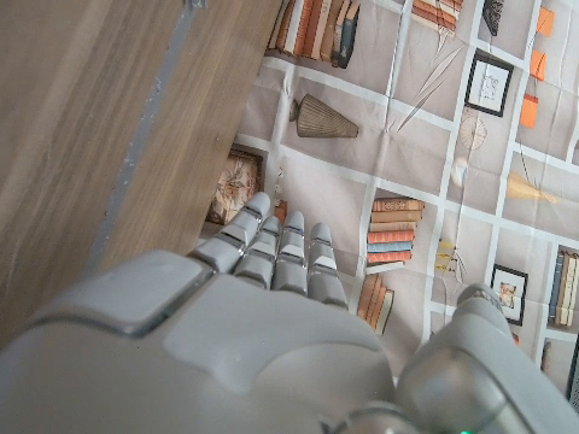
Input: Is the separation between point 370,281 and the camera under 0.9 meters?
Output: Yes
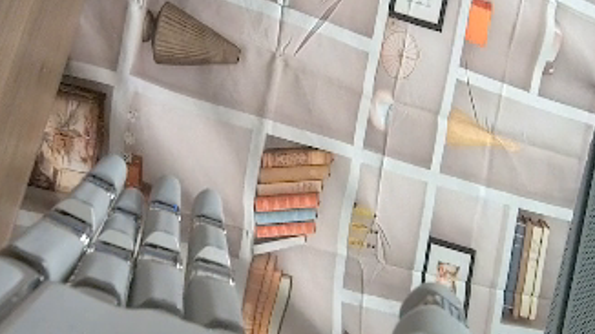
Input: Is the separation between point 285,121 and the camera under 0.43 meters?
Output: No
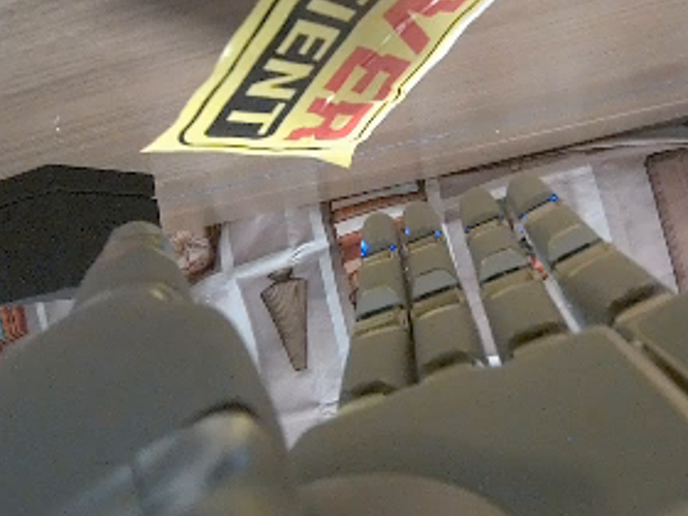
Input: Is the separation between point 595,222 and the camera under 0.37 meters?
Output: No
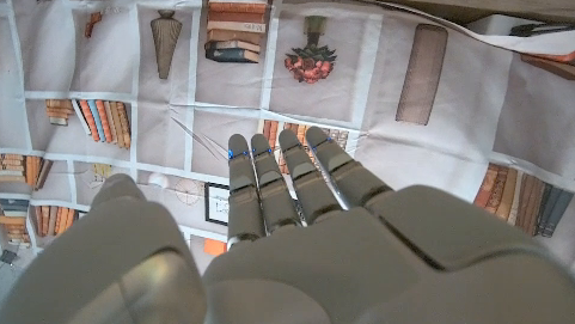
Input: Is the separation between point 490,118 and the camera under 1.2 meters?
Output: Yes
